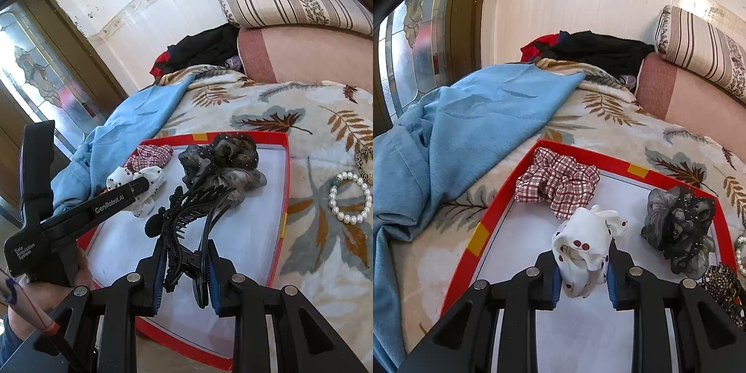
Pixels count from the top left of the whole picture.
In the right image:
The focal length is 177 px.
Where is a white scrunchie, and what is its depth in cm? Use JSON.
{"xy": [583, 252], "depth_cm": 8.4}
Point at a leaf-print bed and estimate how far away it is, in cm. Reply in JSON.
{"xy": [615, 135], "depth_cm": 30.7}
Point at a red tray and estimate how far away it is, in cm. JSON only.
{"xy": [646, 172], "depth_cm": 20.9}
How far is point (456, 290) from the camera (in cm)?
9.0
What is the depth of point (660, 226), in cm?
14.6
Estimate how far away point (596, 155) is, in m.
0.206
